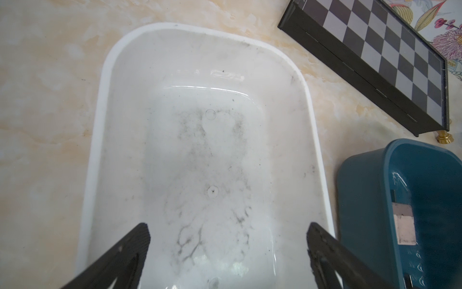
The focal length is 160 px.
<question>State the distance between the gripper fingertips and the scuffed white tub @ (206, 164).
a: 0.043 m
b: 0.085 m</question>
<answer>b: 0.085 m</answer>
